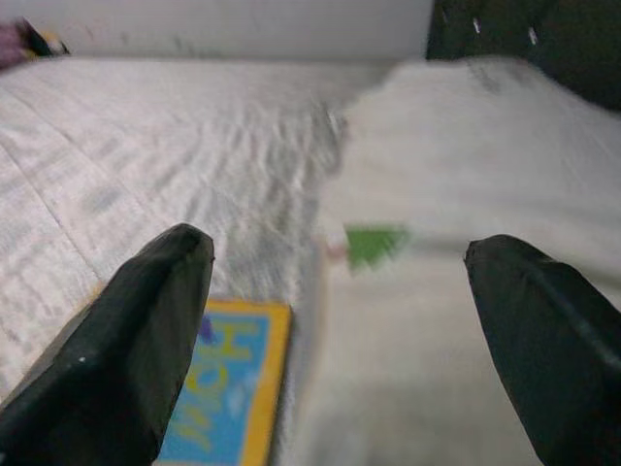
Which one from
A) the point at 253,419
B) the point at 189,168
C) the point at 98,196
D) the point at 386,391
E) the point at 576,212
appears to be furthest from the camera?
the point at 189,168

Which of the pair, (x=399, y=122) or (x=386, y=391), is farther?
(x=399, y=122)

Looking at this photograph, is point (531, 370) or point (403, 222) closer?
point (531, 370)

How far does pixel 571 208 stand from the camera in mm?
227

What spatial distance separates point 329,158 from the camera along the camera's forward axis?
0.683 meters

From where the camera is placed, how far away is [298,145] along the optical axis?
72.7 centimetres

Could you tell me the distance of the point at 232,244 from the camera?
46.8 cm

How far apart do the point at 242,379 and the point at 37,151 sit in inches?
24.24

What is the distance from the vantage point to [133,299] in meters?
0.063

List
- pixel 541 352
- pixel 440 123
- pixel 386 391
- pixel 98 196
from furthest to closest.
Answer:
pixel 98 196 > pixel 440 123 > pixel 386 391 > pixel 541 352

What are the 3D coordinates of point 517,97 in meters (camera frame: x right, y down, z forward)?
(0.193, -0.122, 0.367)

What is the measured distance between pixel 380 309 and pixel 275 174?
436 millimetres

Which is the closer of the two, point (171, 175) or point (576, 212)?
point (576, 212)

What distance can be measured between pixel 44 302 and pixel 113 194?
0.712 feet

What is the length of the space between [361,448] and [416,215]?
14.0 centimetres

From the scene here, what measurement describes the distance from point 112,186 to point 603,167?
1.908 feet

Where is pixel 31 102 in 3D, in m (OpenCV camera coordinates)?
(-0.665, -0.302, 0.942)

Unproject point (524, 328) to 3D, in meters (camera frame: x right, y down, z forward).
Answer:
(0.042, 0.019, 0.077)

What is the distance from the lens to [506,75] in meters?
0.450

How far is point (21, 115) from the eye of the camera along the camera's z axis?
857 millimetres

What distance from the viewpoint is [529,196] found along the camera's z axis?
241 mm

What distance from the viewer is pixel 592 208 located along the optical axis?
0.224 metres

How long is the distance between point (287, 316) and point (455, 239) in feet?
0.628
